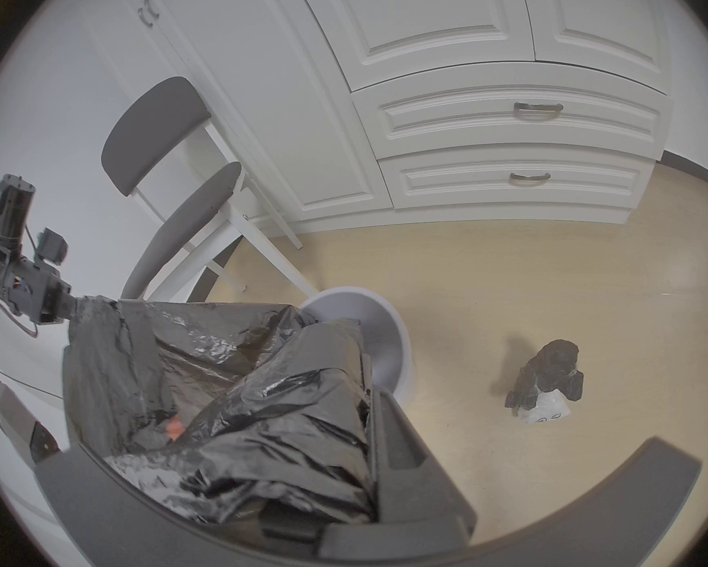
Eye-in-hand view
Q: Find the depth of the spot at pixel (425,330). (Unit: centimetres)
A: 48.6 cm.
Q: Can you tell how much farther the camera is from the spot at pixel (347,194) than from the spot at pixel (419,330)? (Unit: centimetres)
A: 16.1 cm.
Q: how far the spot at pixel (281,235) from the spot at pixel (457,382)
(Unit: centimetres)
A: 94.3 cm.
Q: How far is the spot at pixel (457,382) from where the picture was taken? (Unit: centimetres)
A: 39.2 cm.
Q: Can you tell if the spot at pixel (281,235) is closer to the camera than the spot at pixel (536,252)? (yes/no)
A: No.
Q: What distance is there between the spot at pixel (425,330) and the spot at pixel (419,330)? (Unit: centimetres)
A: 1.5 cm.
Q: Find the distance between the spot at pixel (347,194) and the spot at pixel (278,257). (Unit: centimetres)
A: 34.4 cm.
